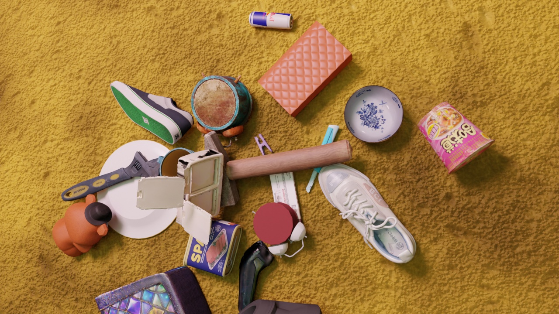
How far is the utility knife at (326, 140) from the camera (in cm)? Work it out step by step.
Edge pixels: (334, 125), (306, 191)
True span across the line of sight: about 15.0 cm
Apparent span = sqrt((334 - 306)^2 + (191 - 125)^2) = 72 px
Focal length: about 400 px
Distance from the camera = focal length * true span / apparent span = 400 * 15.0 / 72 = 83.3 cm
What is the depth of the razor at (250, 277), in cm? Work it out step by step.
Edge pixels: (268, 248), (238, 308)
True span across the line of sight: about 13.8 cm
Apparent span = sqrt((268 - 238)^2 + (308 - 248)^2) = 67 px
Distance from the camera = focal length * true span / apparent span = 400 * 13.8 / 67 = 82.4 cm
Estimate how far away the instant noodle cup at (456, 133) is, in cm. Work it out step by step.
Edge pixels: (436, 105), (474, 158)
True span across the line of sight: about 12.0 cm
Apparent span = sqrt((474 - 436)^2 + (158 - 105)^2) = 65 px
Distance from the camera = focal length * true span / apparent span = 400 * 12.0 / 65 = 73.8 cm
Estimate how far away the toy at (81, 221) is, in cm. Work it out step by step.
Edge pixels: (58, 247), (106, 205)
True span across the line of sight: about 14.4 cm
Apparent span = sqrt((106 - 58)^2 + (247 - 205)^2) = 64 px
Distance from the camera = focal length * true span / apparent span = 400 * 14.4 / 64 = 90.0 cm
